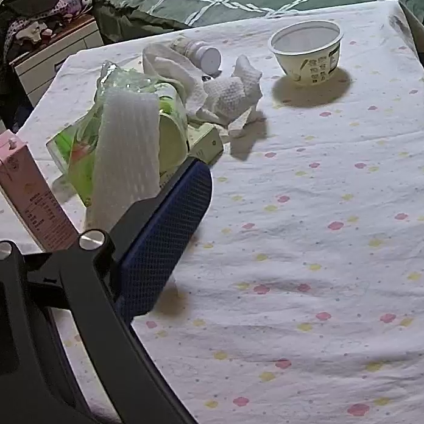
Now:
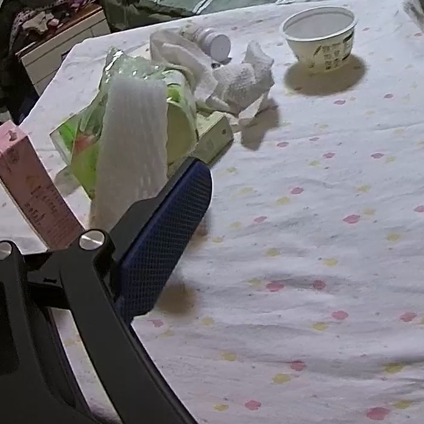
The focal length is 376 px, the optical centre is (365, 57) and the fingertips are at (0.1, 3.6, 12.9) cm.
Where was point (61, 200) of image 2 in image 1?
[58, 207]
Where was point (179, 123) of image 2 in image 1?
[170, 134]
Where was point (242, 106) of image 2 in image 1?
[231, 118]
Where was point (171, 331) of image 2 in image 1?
[165, 331]
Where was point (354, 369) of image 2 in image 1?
[337, 367]
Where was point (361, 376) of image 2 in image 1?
[343, 374]
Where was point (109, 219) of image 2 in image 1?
[106, 222]
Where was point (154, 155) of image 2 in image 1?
[148, 165]
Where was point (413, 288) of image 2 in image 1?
[393, 291]
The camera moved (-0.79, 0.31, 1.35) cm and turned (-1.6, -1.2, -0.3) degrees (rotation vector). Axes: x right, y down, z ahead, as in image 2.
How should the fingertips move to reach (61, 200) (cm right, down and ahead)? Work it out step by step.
In image 1: (58, 207)
Lens distortion: too large to triangulate
Estimated depth ≈ 19.6 cm
Right of the camera ≈ -22.9 cm
Down from the camera ≈ 10.8 cm
From the fingertips = (right, down, depth) - fingertips = (-22.9, 10.8, 19.6) - (0.1, 3.6, 12.9) = (-23.0, 7.2, 6.7) cm
Between the fingers? no
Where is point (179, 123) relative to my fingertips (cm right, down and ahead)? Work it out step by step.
In image 1: (170, 134)
Lens distortion: too large to triangulate
Estimated depth ≈ 25.3 cm
Right of the camera ≈ -14.0 cm
Down from the camera ≈ 5.0 cm
From the fingertips = (right, down, depth) - fingertips = (-14.0, 5.0, 25.3) - (0.1, 3.6, 12.9) = (-14.1, 1.4, 12.4) cm
Between the fingers? no
